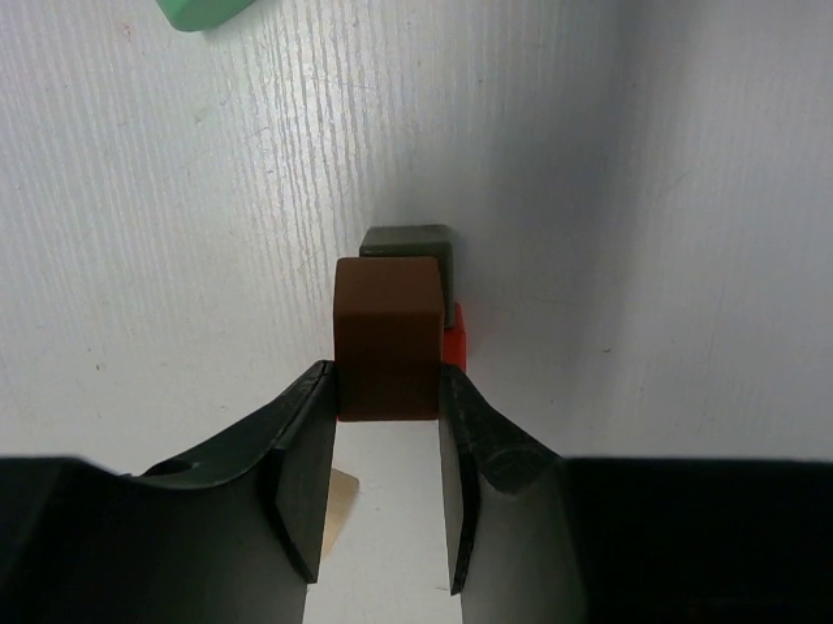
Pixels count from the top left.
(1) How long is it, the dark brown block at (387, 333)? Tell me briefly.
Solution: 48 millimeters or so.
(2) Check whether the dark brown block at (387, 333) measures more than 40 millimeters from side to side. Write 1 for yes and 0 for no.
Solution: 0
(3) For the dark brown block at (387, 333) and the grey-brown block at (410, 242), which is farther from the camera? Answer in a sentence.
Solution: That would be the grey-brown block.
